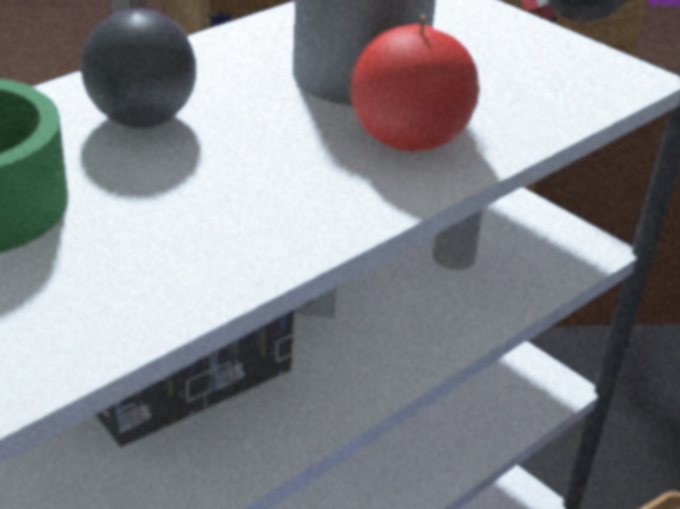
I'd like to know the distance between the ball located at x=139, y=69 and pixel x=257, y=301. Use cm. Answer in JSON.
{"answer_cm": 16.1}
What's the depth to the ball located at x=139, y=69? Use cm. Answer in JSON.
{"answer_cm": 57.6}
What's the spatial distance between pixel x=585, y=364 and pixel x=298, y=336? Use cm. Answer in JSON.
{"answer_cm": 51.8}
depth from camera for pixel x=555, y=187
Use cm. Answer in JSON.
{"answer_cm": 173.0}
How far into the scene is pixel x=298, y=336, counting from the camera? Use cm. Answer in JSON.
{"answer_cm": 69.0}
